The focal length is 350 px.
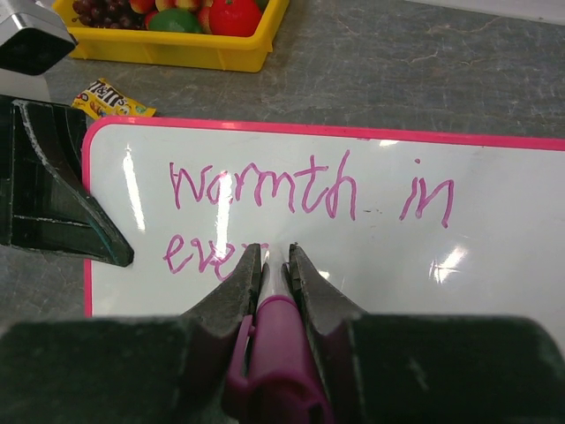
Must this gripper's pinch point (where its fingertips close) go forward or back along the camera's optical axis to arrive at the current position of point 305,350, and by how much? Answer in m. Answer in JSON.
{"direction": "back", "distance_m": 0.083}

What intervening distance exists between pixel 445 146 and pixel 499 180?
1.32 inches

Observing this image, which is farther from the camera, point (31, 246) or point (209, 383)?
point (31, 246)

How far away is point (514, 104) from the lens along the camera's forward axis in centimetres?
41.6

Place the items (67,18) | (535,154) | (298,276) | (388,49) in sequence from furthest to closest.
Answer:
(67,18)
(388,49)
(535,154)
(298,276)

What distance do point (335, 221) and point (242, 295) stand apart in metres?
0.12

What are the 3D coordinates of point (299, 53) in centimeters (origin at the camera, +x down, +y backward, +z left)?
(-23.4, -50.6, -2.8)

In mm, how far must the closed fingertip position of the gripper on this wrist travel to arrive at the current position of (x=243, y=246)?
77

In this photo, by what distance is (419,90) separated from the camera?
445mm

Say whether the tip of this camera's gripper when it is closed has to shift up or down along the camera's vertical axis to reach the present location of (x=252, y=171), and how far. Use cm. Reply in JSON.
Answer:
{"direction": "up", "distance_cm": 4.4}

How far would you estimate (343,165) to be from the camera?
7.95 inches

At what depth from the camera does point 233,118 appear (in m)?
0.46

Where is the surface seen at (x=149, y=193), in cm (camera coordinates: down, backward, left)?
(-1.3, -23.4, 8.9)

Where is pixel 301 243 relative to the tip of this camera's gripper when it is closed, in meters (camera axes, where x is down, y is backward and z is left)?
(0.001, -0.064, -0.015)

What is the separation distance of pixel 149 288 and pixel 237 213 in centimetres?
8.6

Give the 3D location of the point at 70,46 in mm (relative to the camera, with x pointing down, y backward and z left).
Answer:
(-115, -236, 146)

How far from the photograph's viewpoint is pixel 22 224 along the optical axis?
23.5 centimetres

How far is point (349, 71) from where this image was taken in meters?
0.48

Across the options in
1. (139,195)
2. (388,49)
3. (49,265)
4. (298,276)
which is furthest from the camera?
(388,49)

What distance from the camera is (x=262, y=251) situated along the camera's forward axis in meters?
0.22

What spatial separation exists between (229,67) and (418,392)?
52.2cm

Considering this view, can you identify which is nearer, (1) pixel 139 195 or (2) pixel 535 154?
(2) pixel 535 154

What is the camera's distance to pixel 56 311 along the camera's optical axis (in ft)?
1.21

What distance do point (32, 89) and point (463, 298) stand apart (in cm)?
31.5

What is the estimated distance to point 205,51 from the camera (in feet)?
1.56

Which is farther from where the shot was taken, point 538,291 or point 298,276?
point 538,291

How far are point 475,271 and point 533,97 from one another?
34.9 centimetres
